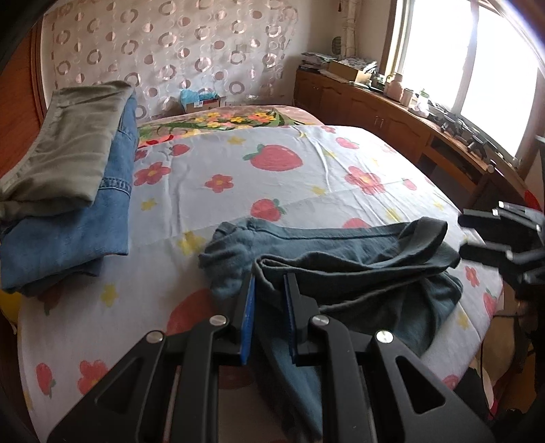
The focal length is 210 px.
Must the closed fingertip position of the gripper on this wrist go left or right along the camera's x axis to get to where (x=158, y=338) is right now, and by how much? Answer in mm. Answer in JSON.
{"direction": "left", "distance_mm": 41}

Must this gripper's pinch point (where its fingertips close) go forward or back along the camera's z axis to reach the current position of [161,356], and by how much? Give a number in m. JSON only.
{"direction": "back", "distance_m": 0.075}

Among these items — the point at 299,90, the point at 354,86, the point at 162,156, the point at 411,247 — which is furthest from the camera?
the point at 299,90

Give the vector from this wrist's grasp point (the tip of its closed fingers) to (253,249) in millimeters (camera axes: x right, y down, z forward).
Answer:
(-13, -17, 31)

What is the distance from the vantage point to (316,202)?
235mm

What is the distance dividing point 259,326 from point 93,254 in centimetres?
12.7

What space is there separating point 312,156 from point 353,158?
0.077m

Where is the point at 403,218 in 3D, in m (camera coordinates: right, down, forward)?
(0.176, -0.010, 0.236)

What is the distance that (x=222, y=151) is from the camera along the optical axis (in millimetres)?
294

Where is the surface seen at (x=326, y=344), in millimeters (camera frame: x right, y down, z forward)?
(20, 41, 63)

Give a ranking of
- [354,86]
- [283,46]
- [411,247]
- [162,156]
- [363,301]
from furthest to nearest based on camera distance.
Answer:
[283,46] > [354,86] > [162,156] > [411,247] > [363,301]

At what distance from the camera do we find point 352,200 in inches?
9.69

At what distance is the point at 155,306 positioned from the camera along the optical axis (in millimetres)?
137

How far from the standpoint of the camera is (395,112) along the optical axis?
1.062 metres

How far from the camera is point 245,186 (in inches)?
9.51

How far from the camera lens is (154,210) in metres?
0.203

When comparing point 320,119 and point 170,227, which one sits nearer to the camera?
point 170,227

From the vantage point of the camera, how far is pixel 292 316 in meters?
0.082

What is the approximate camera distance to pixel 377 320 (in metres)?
0.136

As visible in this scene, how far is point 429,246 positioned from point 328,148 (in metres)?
0.248

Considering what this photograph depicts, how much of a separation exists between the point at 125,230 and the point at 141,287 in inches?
1.94

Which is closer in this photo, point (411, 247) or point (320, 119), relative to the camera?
point (411, 247)

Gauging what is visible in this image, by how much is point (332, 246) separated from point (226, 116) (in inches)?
47.02

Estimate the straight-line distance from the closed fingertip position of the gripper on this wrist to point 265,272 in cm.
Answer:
0.7

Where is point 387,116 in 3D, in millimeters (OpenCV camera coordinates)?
(814, -767, 1140)

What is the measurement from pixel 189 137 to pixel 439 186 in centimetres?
177.6

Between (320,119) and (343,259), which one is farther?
(320,119)
